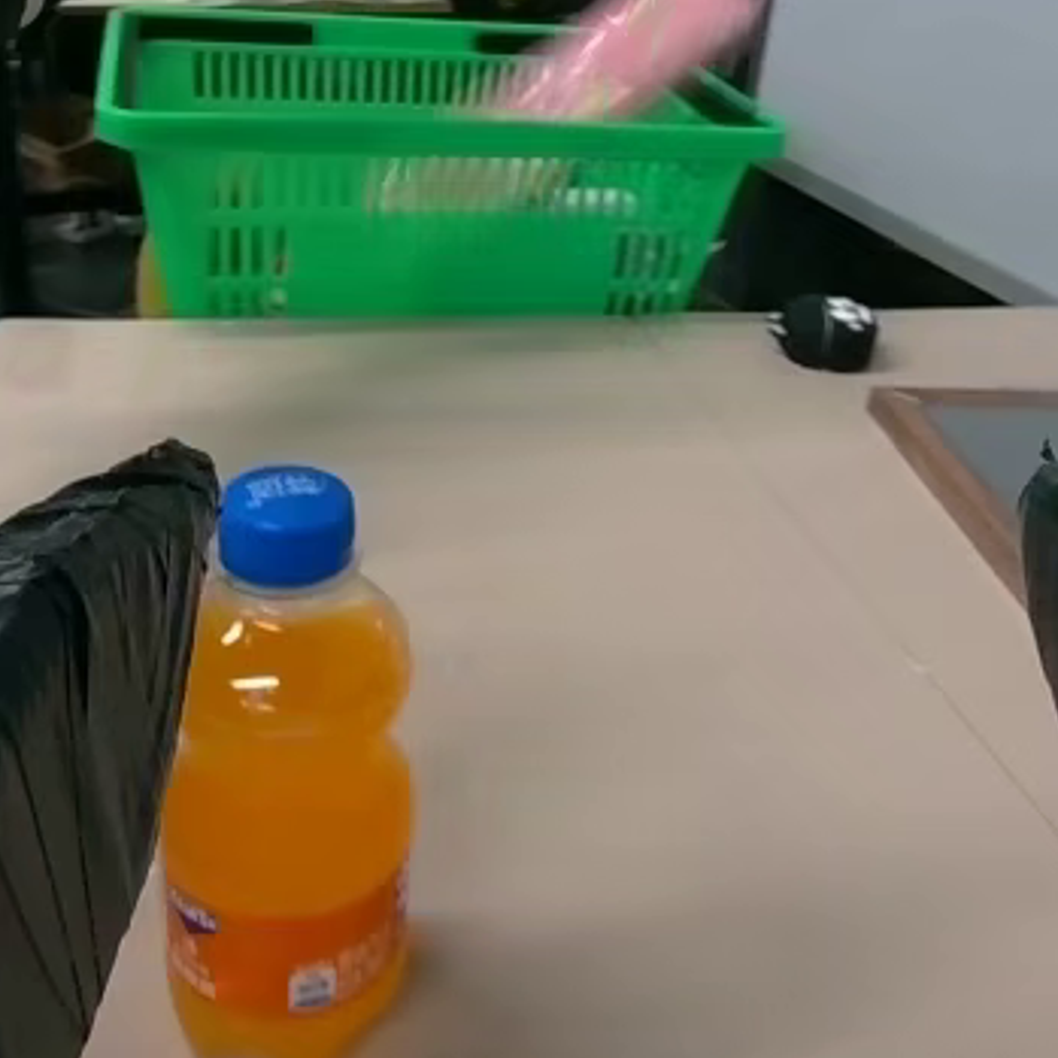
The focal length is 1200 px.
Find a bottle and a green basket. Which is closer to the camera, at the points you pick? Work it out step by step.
Bottle: at (286, 810), depth ≈ 24.1 cm
Green basket: at (319, 180), depth ≈ 60.4 cm
Depths: 24.1 < 60.4
Closer: bottle
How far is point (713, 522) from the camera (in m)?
0.504
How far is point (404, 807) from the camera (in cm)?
26.0
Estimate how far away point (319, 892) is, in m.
0.246
